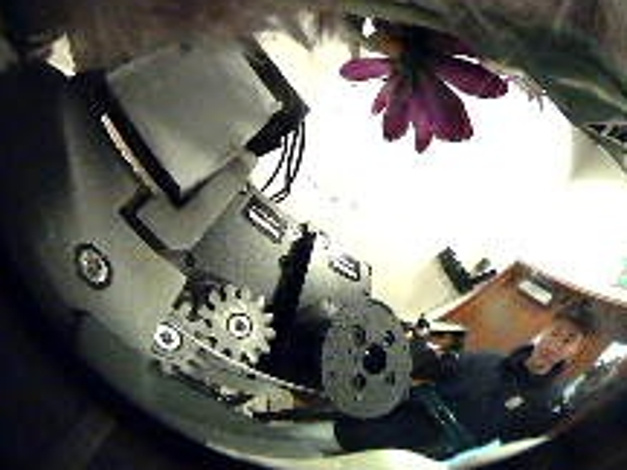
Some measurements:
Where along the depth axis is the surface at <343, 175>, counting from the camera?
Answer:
114.5 cm
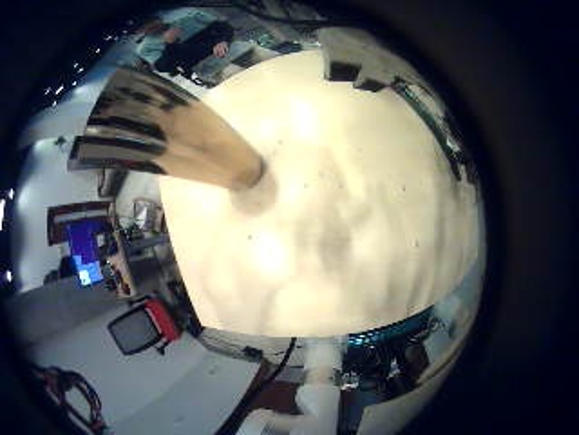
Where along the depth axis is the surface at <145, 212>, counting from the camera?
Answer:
158.2 cm
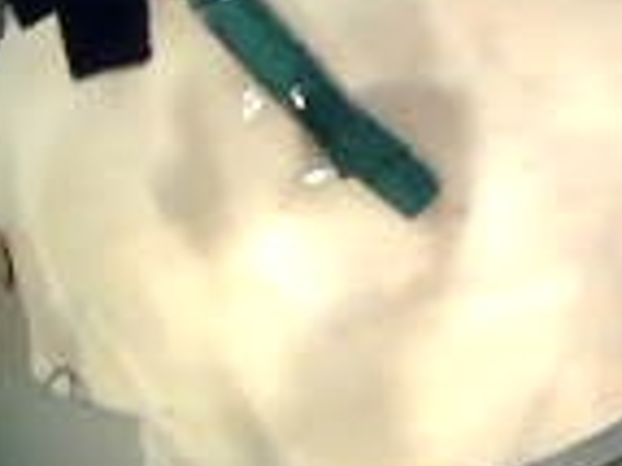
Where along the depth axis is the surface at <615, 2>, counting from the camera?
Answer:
14.4 cm
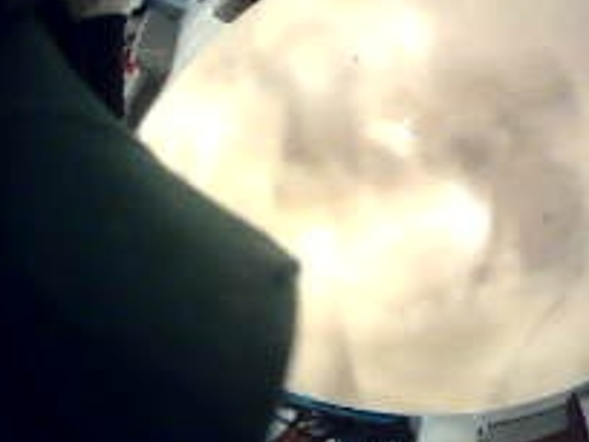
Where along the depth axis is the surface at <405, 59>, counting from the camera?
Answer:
18.8 cm
